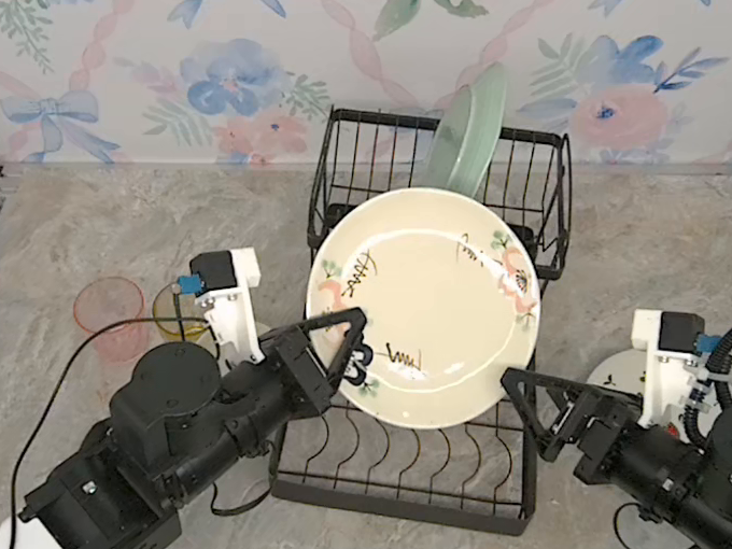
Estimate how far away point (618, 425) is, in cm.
58.4
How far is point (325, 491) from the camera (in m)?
0.892
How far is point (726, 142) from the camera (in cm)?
124.4
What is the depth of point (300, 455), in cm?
93.2
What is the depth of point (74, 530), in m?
0.511
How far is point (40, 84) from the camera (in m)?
1.148
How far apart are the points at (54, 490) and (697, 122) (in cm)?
105.8
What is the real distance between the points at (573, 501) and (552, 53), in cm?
59.7
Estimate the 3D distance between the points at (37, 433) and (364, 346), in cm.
26.2
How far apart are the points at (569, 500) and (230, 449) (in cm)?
49.8
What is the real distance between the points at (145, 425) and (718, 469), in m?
0.361
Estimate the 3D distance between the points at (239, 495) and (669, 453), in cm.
49.1
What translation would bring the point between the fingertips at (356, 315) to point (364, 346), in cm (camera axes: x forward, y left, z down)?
-0.7, -0.6, 2.4
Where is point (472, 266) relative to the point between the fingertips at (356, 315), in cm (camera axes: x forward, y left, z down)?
1.0, -9.8, -4.1
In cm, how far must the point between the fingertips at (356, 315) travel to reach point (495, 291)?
12.1
